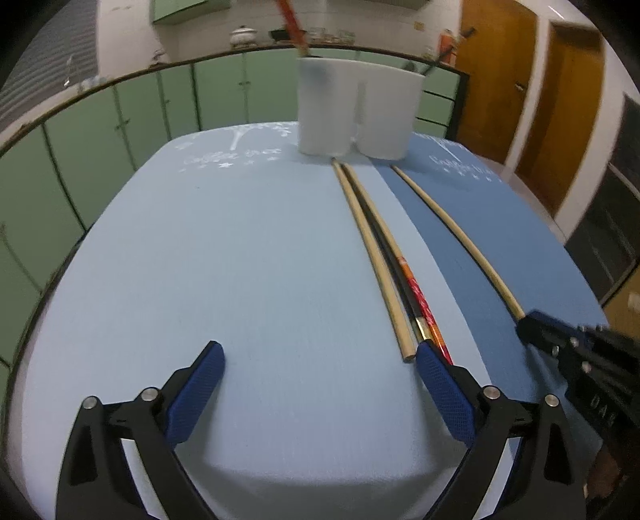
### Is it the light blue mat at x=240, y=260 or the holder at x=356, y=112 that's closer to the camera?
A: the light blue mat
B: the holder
A

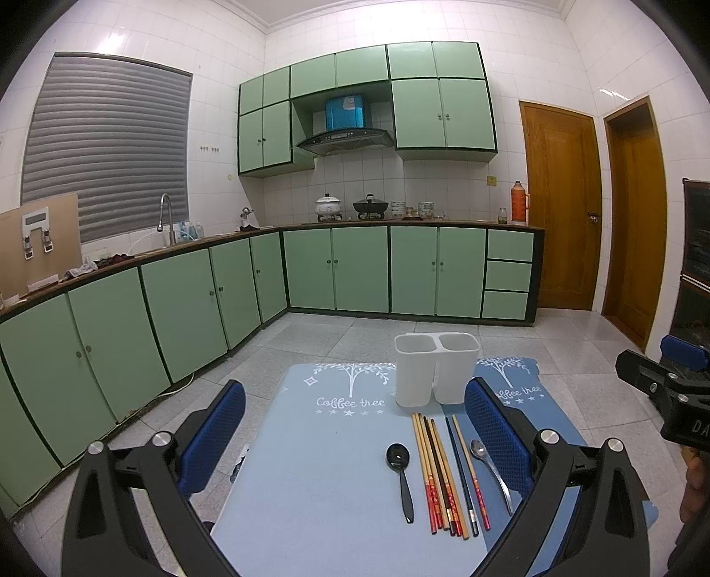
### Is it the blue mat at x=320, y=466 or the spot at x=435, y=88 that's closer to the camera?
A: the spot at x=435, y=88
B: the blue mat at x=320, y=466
B

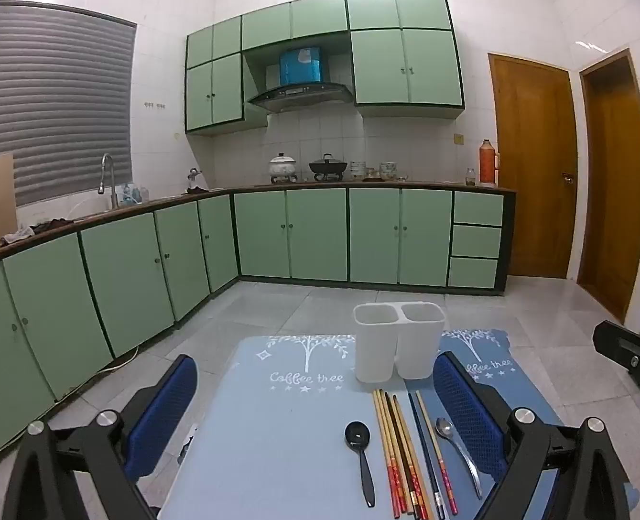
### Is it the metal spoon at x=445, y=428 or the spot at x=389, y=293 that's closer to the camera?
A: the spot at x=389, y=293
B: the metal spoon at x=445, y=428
B

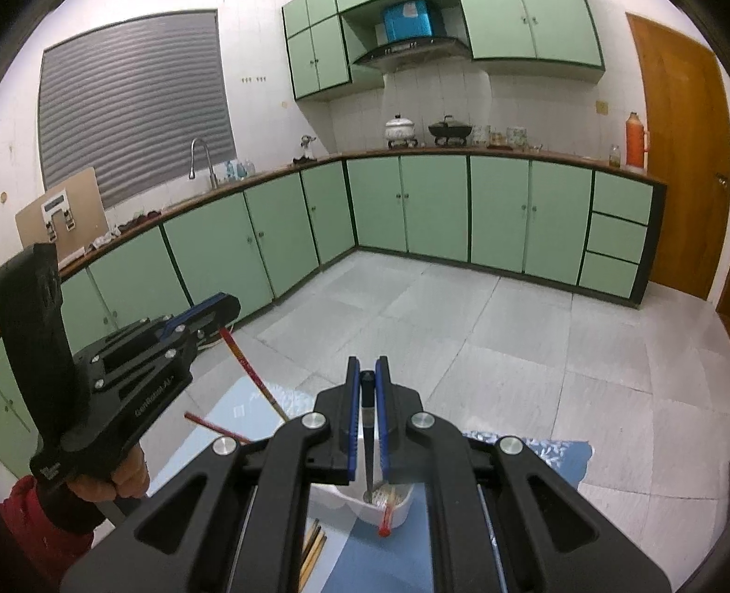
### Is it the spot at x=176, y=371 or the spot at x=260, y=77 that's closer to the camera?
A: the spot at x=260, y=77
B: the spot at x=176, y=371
B

